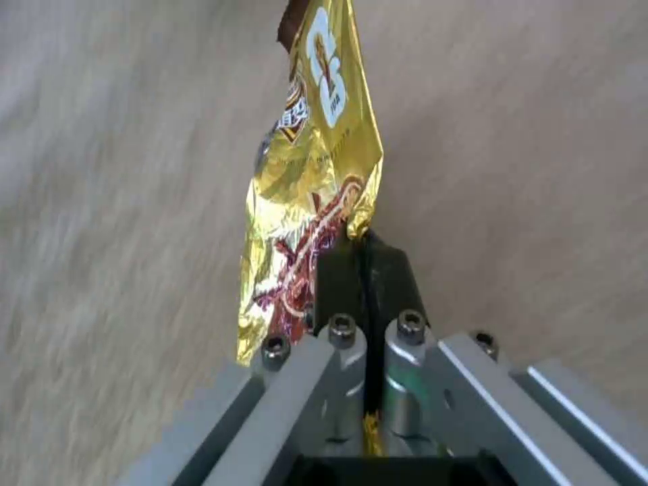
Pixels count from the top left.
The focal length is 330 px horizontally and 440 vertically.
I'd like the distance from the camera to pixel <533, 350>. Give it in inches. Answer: 6.5 inches
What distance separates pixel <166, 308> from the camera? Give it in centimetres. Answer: 21.3 centimetres
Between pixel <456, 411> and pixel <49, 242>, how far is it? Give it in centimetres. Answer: 30.0 centimetres
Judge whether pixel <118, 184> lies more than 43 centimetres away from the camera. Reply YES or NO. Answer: NO
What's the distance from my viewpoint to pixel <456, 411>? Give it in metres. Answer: 0.077 metres
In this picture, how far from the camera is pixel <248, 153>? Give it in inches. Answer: 9.1 inches
